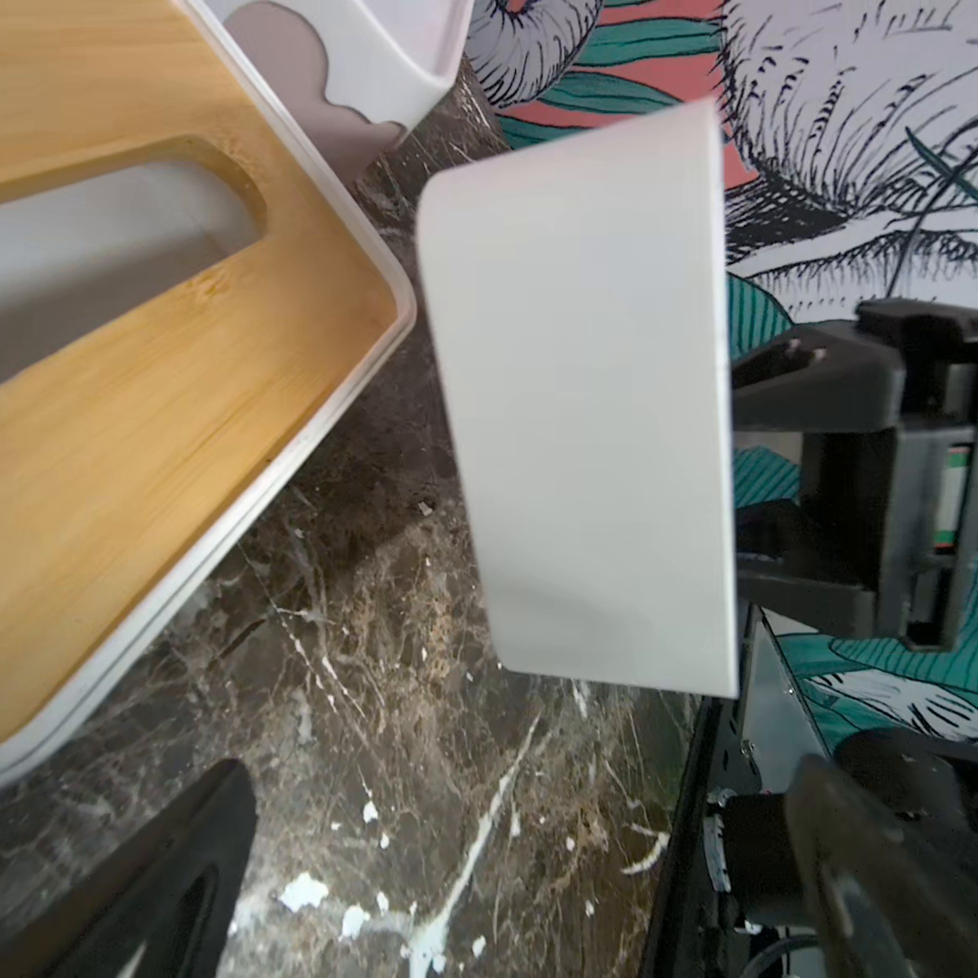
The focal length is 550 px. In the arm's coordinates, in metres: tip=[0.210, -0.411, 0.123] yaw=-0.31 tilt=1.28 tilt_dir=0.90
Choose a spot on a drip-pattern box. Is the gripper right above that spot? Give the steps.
Drip-pattern box: pixel (340, 76)
Where the gripper would land: (220, 831)
Error right in the picture ~ -0.061 m, after correcting for the viewing angle (in raw pixels, the point is right of the landing spot)
Error up in the picture ~ 0.211 m
Picture right, in the arm's axes = (cos(yaw), sin(yaw)) = (cos(-0.31), sin(-0.31)) = (0.952, -0.305)
Picture up, in the arm's axes = (-sin(yaw), cos(yaw)) = (0.305, 0.952)
Move = error right * picture right + error up * picture up = -0.061 * (0.952, -0.305) + 0.211 * (0.305, 0.952) = (0.006, 0.219) m
New position = tip + move = (0.210, -0.411) + (0.006, 0.219) = (0.216, -0.192) m
Distance to move = sqrt(0.006**2 + 0.219**2) = 0.219 m
Lined up (within 0.02 m)? 0.219 >= 0.02, so no
